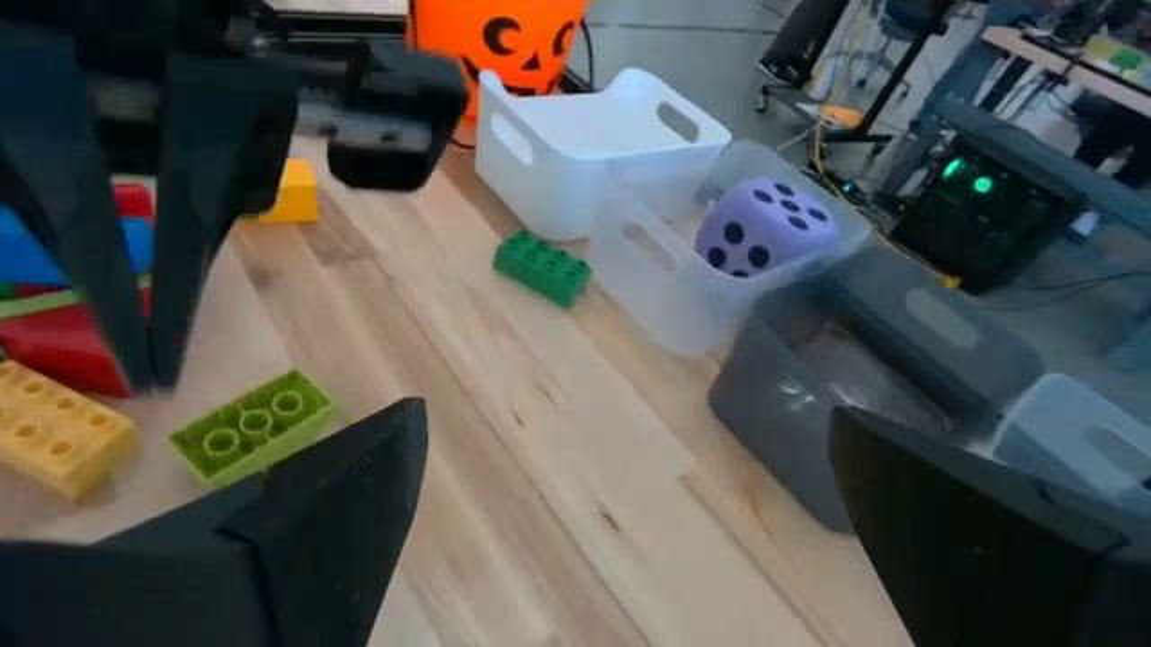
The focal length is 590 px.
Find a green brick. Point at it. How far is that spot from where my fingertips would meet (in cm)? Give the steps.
Where the fingertips would meet: pixel (633, 425), depth ≈ 10.9 cm
Green brick: pixel (536, 263), depth ≈ 41.1 cm
Ahead = object depth - fingertip depth = 41.1 - 10.9 = 30.2 cm
Right of the fingertips ≈ -3.8 cm
Down from the fingertips ≈ -6.2 cm
Total distance = √(ahead² + right² + down²) = √(30.2² + (-3.8)² + (-6.2)²) = 31.1 cm
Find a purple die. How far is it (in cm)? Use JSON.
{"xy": [768, 225], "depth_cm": 41.5}
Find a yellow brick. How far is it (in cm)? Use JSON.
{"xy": [65, 437], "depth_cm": 23.9}
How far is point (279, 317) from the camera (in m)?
0.339
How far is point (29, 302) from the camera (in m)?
0.264
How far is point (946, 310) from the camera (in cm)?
42.9
